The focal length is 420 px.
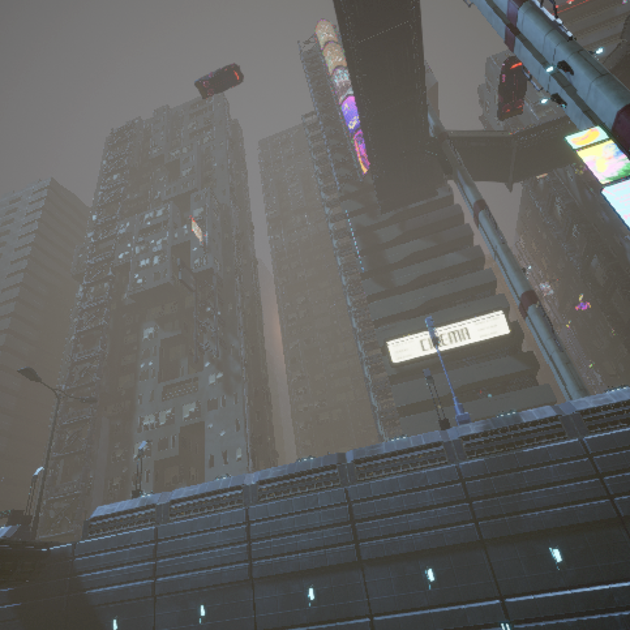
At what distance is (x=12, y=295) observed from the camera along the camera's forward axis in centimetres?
6490

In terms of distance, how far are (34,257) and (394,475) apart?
7335 cm

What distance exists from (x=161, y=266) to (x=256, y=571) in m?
41.1

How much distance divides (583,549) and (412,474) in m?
7.84

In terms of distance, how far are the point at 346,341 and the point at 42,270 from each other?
54335mm

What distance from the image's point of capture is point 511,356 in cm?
3555

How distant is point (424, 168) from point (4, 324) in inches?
2503

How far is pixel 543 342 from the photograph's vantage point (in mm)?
27414

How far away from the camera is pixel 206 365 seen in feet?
155

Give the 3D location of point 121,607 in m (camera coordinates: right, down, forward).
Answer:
(-11.10, 16.77, 23.01)

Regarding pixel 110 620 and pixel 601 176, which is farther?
pixel 110 620

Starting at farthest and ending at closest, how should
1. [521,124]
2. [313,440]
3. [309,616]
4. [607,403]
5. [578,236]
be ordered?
[313,440]
[521,124]
[578,236]
[607,403]
[309,616]

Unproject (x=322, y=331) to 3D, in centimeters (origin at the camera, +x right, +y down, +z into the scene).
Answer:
(124, 310, 7451)

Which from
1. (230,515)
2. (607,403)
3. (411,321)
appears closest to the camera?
(607,403)

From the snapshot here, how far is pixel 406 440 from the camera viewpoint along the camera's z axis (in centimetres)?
2409

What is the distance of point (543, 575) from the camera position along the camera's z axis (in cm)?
1882

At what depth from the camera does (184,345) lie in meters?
51.9

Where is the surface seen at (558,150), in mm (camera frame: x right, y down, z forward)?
(22295, -15037, 39799)

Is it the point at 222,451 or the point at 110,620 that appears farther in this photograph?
the point at 222,451

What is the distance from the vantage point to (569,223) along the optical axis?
43.4 meters

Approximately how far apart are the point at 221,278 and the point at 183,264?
5505mm

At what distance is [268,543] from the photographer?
22429 millimetres

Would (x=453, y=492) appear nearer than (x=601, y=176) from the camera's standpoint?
No
